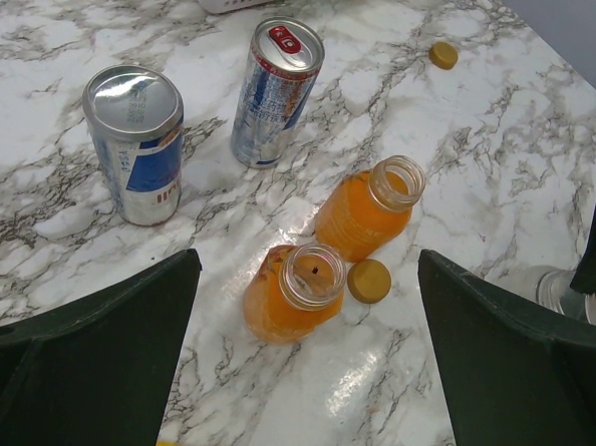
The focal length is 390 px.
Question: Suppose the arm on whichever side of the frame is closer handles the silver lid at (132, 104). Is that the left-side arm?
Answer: Yes

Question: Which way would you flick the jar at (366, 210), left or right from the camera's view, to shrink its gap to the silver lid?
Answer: Left

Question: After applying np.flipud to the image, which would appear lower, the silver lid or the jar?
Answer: The silver lid

